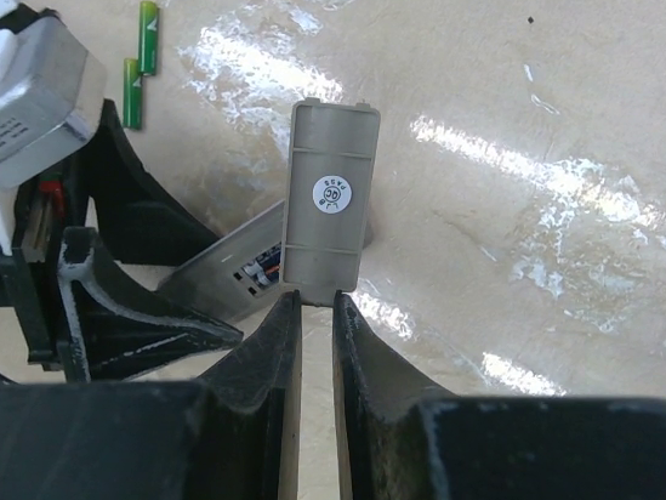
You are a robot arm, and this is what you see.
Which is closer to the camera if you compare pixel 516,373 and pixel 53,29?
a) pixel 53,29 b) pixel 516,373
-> a
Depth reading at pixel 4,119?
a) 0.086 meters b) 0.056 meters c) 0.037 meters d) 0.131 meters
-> d
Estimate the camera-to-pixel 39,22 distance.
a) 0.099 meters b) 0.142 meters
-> b
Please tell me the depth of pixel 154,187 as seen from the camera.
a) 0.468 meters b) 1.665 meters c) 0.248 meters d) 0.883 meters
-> c
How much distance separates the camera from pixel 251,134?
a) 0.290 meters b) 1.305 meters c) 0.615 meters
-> a
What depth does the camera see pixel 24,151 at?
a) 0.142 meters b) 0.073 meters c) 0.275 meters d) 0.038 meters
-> a
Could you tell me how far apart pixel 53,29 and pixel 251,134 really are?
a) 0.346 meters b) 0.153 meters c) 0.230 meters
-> b
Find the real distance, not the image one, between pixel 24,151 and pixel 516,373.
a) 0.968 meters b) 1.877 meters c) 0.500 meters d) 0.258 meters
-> d
